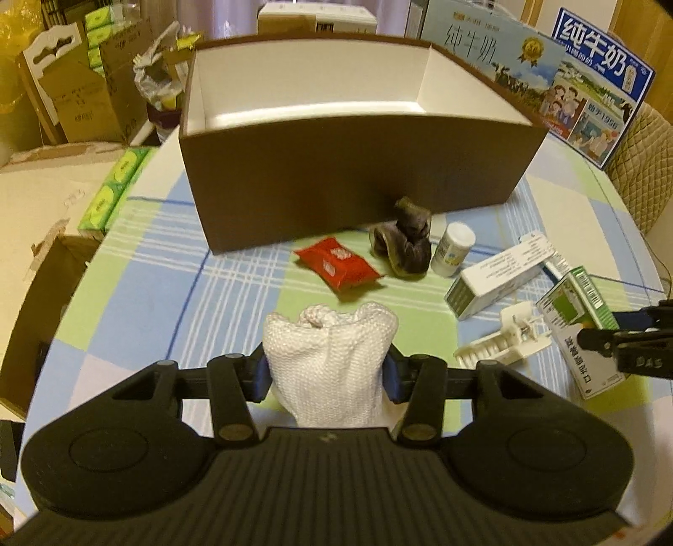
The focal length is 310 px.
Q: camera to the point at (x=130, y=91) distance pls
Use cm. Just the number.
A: 74.1
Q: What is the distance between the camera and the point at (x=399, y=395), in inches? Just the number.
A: 3.9
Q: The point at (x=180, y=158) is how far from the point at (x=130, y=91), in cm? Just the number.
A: 77.8
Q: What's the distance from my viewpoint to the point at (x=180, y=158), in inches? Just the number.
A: 12.3
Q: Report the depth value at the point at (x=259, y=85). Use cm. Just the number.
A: 34.3
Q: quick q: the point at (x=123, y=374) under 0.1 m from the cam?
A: No
